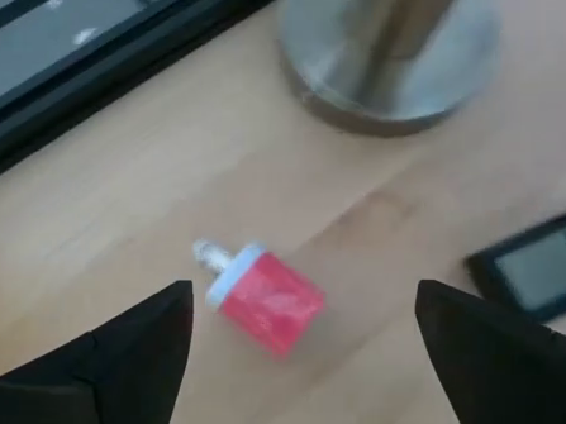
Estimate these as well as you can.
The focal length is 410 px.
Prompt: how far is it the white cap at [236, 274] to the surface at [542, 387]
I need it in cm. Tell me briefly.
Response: I'd say 9.3 cm.

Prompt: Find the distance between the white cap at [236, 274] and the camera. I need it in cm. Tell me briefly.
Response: Its depth is about 13.9 cm.

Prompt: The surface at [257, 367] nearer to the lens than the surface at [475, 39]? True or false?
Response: true

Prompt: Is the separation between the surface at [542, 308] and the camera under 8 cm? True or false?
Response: false

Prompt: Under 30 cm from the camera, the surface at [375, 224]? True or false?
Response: true

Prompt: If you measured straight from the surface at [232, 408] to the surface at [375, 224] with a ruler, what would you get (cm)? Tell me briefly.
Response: About 9.3 cm apart.

